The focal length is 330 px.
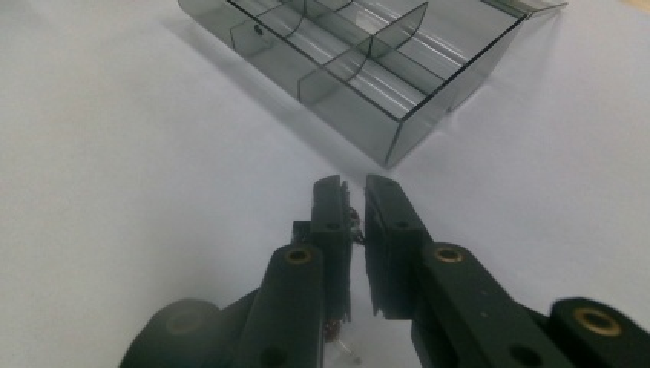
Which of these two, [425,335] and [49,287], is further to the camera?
[49,287]

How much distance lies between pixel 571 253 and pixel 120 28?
0.992ft

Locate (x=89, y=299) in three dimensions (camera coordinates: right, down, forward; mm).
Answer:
(-96, 47, 135)

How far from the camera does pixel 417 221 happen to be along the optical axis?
0.253ft

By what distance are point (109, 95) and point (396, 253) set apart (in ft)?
0.647

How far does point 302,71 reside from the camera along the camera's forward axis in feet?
0.539

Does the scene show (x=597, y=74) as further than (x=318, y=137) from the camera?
Yes

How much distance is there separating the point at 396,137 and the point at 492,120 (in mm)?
94

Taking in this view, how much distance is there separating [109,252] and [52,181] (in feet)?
0.173

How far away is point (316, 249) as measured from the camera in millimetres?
73

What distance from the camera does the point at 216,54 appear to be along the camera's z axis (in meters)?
0.218

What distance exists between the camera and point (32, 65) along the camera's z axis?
20.4cm

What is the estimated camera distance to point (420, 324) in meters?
0.072

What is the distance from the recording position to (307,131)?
0.188 metres

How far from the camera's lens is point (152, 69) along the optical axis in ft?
0.681

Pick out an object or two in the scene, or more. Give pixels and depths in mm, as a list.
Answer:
- divider (368, 54): 206 mm

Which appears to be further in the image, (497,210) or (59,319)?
(497,210)

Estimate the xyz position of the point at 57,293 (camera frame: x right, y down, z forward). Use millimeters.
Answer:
(-109, 45, 135)
